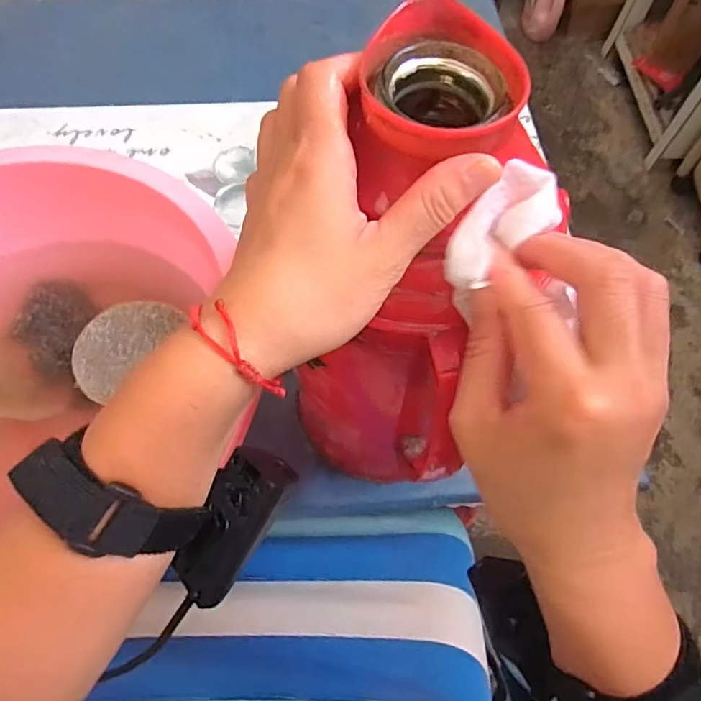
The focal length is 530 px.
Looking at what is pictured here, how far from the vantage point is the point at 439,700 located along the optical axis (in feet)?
1.547

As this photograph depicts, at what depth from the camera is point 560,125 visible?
147.1 centimetres

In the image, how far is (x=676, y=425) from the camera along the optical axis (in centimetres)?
114.8

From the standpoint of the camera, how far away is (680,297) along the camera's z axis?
128.2 centimetres

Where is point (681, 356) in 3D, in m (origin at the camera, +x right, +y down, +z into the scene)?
(0.767, 0.011, 1.214)

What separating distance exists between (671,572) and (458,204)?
1141mm

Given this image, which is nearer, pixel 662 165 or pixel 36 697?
pixel 36 697

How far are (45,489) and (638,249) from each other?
1.431 m

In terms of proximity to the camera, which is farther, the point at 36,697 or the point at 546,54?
the point at 546,54

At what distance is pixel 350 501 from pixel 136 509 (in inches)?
12.77

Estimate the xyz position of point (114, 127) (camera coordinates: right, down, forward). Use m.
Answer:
(-0.313, -0.297, 0.699)

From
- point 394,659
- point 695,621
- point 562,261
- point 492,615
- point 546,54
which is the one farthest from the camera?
point 546,54

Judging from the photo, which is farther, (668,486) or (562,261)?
(668,486)

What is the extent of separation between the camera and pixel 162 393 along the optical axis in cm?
20.0

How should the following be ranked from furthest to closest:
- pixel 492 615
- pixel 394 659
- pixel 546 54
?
pixel 546 54 → pixel 394 659 → pixel 492 615

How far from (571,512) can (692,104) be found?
1.415m

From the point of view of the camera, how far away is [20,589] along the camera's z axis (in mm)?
202

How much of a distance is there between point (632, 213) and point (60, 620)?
1508 millimetres

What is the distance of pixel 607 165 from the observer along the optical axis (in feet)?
4.666

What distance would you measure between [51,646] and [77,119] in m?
0.696

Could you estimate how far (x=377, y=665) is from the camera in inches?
19.63

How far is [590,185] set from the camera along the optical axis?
4.550 feet

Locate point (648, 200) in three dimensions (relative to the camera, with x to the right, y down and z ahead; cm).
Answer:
(79.7, -40.1, 138.2)
